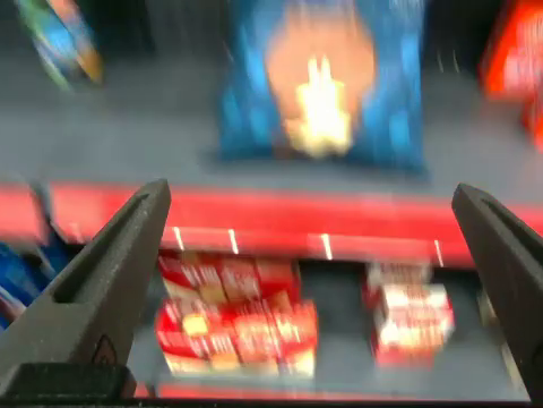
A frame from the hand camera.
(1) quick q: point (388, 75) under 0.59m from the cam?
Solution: yes
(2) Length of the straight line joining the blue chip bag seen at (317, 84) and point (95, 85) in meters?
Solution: around 0.29m
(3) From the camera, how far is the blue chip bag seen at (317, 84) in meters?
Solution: around 0.27m
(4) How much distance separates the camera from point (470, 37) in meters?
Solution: around 0.48m
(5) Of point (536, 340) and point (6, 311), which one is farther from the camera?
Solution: point (6, 311)
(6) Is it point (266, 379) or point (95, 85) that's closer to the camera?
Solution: point (95, 85)
